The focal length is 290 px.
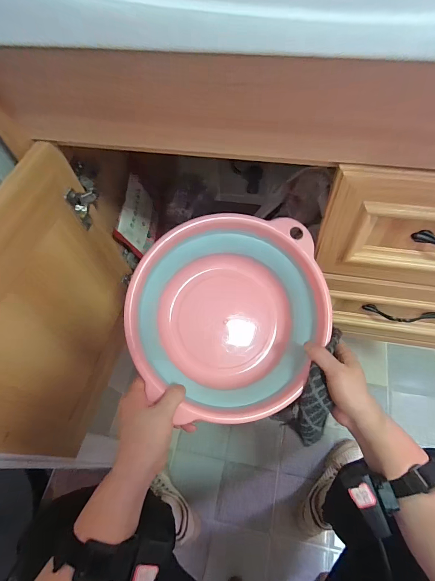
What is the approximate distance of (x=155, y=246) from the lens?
394 millimetres

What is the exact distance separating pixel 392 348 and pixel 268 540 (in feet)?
2.404

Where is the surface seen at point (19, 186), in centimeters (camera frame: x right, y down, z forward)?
(-22.5, -11.3, 36.8)

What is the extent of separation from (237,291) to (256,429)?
0.529 m

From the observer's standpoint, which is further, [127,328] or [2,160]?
[2,160]

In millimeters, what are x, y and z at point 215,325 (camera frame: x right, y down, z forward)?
(-2, 61, 477)

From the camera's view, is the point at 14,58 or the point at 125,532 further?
the point at 14,58

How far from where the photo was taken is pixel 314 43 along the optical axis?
1.522 ft

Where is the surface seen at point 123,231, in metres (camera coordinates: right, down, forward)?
(-0.179, -0.106, 0.598)

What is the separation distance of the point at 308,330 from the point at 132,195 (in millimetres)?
437

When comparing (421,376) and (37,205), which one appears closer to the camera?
(37,205)

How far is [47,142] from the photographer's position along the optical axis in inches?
15.78

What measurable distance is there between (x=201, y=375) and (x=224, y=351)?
55mm

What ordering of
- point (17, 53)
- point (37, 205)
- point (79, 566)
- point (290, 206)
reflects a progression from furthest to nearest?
point (290, 206)
point (37, 205)
point (17, 53)
point (79, 566)

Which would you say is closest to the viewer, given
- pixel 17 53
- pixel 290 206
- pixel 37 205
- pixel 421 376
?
pixel 17 53

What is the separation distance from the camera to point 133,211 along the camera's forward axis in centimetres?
62.3

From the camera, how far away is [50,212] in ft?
1.343

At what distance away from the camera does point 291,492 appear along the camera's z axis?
2.349 feet

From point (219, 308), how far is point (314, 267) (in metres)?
0.161

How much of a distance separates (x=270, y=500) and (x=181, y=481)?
0.819ft

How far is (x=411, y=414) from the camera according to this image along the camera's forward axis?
87.0 cm

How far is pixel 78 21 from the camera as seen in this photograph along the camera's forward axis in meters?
0.320

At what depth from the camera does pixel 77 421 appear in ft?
1.663
